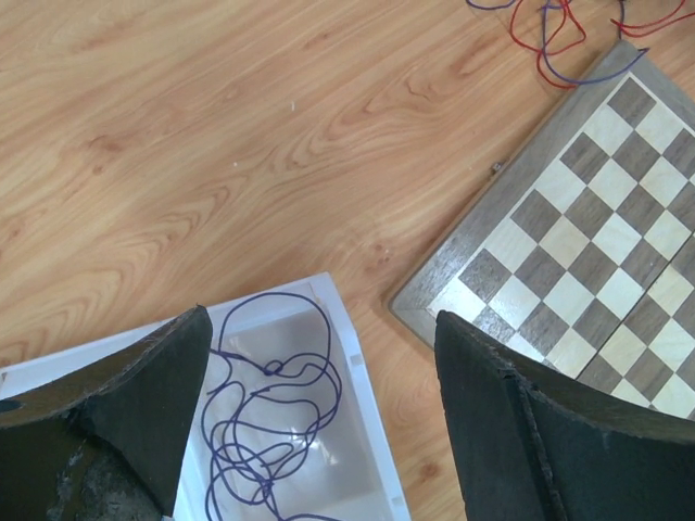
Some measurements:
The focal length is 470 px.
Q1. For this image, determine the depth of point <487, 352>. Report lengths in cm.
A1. 10.8 cm

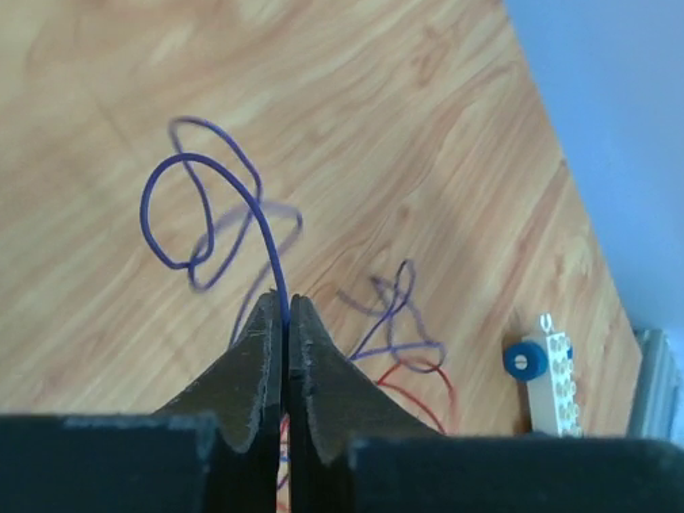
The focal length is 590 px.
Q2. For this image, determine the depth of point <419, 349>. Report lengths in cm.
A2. 35.4 cm

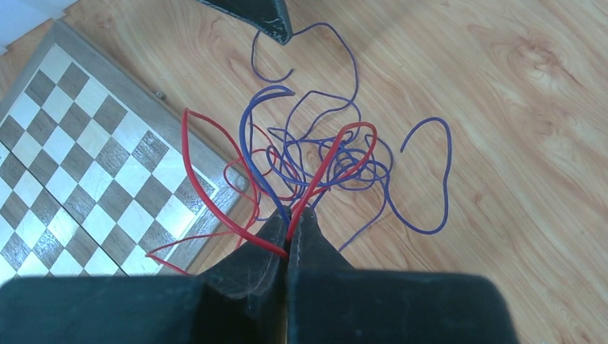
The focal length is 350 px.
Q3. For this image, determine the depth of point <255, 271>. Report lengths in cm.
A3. 7.8 cm

